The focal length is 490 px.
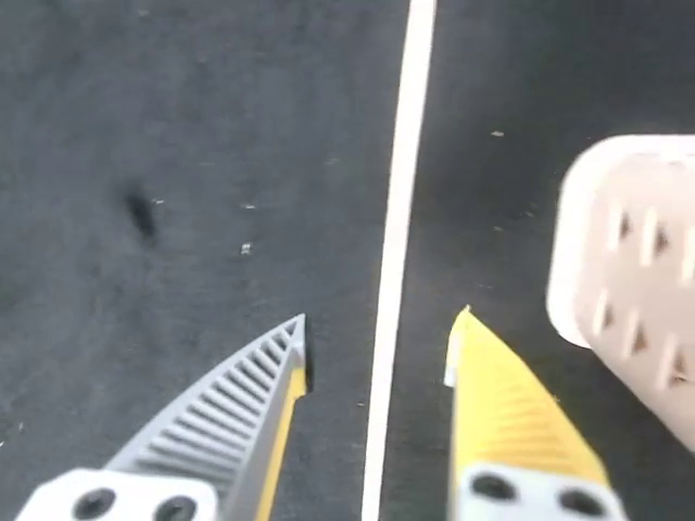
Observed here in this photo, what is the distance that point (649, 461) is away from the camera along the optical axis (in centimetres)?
19.0

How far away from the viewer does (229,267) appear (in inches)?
6.74

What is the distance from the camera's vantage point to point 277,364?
114 mm

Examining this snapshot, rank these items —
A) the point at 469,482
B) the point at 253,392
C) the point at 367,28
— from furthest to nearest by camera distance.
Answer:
the point at 367,28 → the point at 253,392 → the point at 469,482

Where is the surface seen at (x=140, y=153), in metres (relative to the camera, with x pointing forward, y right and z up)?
(0.162, -0.064, 0.033)

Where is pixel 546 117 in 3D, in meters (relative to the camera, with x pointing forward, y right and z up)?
(0.158, 0.067, 0.043)

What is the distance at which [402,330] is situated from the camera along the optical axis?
0.177 meters

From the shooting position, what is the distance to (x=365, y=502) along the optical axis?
0.643 feet

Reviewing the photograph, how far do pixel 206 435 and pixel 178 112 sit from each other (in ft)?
0.354

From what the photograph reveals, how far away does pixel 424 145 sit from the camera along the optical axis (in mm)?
160

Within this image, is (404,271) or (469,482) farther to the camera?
(404,271)

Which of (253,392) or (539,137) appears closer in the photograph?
(253,392)

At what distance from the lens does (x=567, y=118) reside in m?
0.158

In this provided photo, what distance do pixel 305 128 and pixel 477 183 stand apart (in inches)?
2.33

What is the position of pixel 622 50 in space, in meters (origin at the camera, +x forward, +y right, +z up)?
(0.152, 0.088, 0.063)

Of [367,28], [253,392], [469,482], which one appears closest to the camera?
[469,482]

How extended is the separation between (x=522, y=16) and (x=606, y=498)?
5.26 inches

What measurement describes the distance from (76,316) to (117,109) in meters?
0.075

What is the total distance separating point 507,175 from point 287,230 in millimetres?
75

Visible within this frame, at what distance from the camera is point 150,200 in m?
0.166

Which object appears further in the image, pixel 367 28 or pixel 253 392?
pixel 367 28

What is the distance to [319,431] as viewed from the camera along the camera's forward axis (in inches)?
7.41

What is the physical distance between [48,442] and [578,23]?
23.7 cm
